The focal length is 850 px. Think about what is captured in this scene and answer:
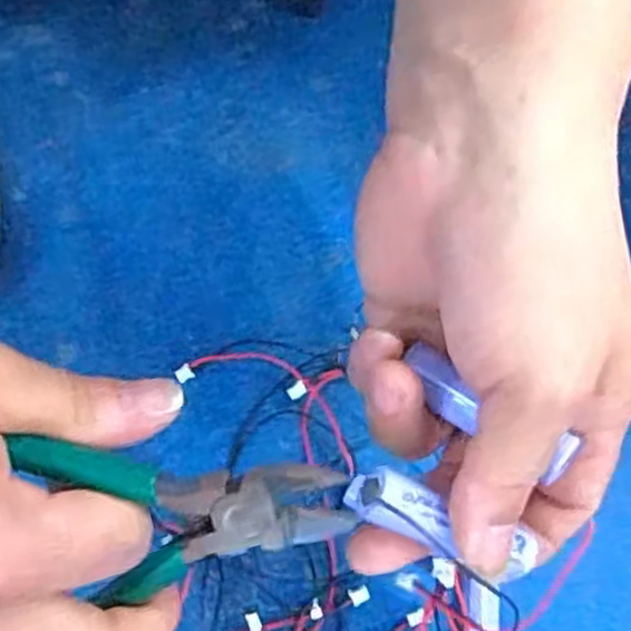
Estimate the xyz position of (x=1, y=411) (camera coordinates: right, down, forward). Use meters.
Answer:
(-0.071, 0.022, 0.188)

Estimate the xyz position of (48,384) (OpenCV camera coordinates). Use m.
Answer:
(-0.062, 0.016, 0.195)

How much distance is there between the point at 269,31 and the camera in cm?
46.3

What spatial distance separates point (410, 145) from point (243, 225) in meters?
0.207

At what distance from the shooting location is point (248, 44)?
45.9 cm

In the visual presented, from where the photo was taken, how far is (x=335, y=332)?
1.228ft

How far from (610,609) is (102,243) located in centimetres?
27.2

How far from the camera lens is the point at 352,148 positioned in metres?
0.431

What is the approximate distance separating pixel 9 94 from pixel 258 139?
0.124 m

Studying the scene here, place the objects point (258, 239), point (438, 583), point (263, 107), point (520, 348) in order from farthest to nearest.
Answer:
point (263, 107) → point (258, 239) → point (438, 583) → point (520, 348)

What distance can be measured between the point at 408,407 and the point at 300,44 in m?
0.305

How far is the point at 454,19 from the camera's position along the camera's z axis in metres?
0.198

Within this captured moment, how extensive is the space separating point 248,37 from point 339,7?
50 mm

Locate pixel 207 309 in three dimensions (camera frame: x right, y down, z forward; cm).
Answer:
(-4.9, -0.2, 38.3)

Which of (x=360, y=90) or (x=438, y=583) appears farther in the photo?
(x=360, y=90)

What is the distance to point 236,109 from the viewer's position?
44.0cm

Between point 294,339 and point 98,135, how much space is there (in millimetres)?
150

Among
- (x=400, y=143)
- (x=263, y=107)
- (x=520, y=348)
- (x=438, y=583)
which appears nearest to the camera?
(x=520, y=348)

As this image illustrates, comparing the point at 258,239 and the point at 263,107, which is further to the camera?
the point at 263,107

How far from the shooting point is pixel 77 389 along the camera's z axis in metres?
0.199

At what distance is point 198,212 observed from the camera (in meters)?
0.410

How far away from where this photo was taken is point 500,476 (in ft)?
0.628

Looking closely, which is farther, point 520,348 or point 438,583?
point 438,583
